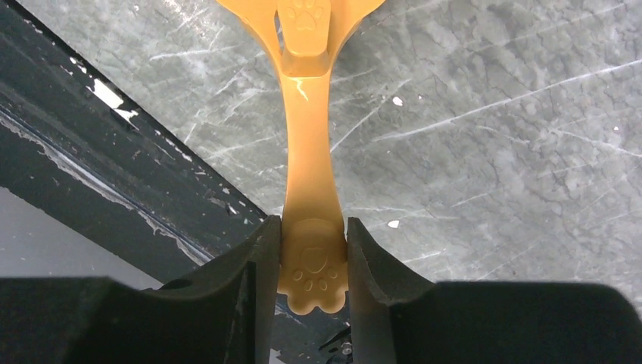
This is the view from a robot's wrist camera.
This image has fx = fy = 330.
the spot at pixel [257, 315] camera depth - 8 centimeters
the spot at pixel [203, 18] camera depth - 19 centimeters
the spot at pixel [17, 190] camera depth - 24 centimeters
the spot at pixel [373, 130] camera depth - 24 centimeters
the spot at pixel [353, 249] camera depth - 10 centimeters
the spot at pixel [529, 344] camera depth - 3 centimeters
